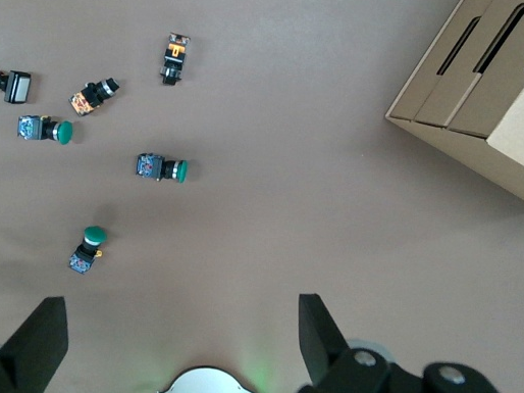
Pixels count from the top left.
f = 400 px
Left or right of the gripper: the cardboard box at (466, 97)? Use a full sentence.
The side of the gripper that the cardboard box is on is the right.
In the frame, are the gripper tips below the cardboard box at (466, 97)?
Yes.
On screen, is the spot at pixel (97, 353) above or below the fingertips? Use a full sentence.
In the picture, the spot at pixel (97, 353) is below the fingertips.
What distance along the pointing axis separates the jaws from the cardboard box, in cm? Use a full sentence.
Ignoring sideways offset, the cardboard box is ahead of the fingertips along the approach axis by 30.5 centimeters.
